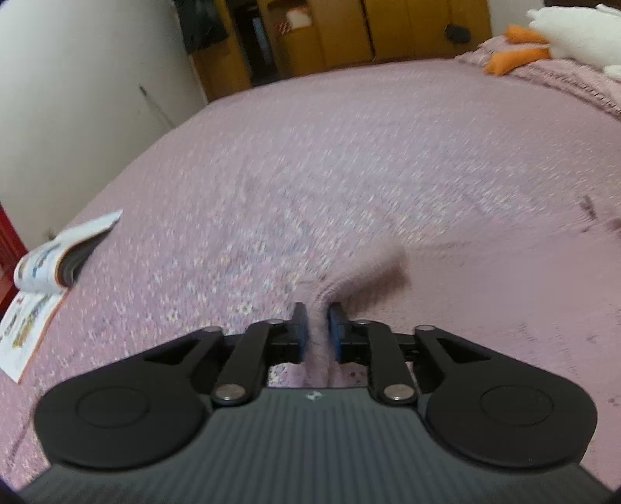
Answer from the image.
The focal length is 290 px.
Question: What depth does the camera see the surface at column 413, row 141 at?
A. 6.3 inches B. 9.8 inches C. 23.5 inches D. 15.2 inches
Answer: D

Question: What depth does the camera see the surface at column 226, row 164 at?
A. 18.0 inches B. 12.1 inches
Answer: A

Question: What depth does the camera see the surface at column 453, row 295 at?
A. 15.4 inches B. 3.3 inches C. 33.2 inches D. 7.1 inches
Answer: D

Question: What depth does the camera see the surface at column 440, row 289 at?
A. 7.4 inches B. 4.8 inches C. 11.3 inches D. 3.2 inches
Answer: A

Question: What depth does the camera see the surface at column 261, row 242 at?
A. 10.7 inches B. 45.7 inches C. 22.1 inches
Answer: A

Question: What depth does the camera see the surface at column 342, row 193 at?
A. 7.2 inches B. 12.3 inches C. 4.2 inches
Answer: B

Question: depth from camera for the surface at column 514, row 76
A. 8.0 inches B. 55.9 inches C. 15.3 inches D. 29.2 inches
Answer: D

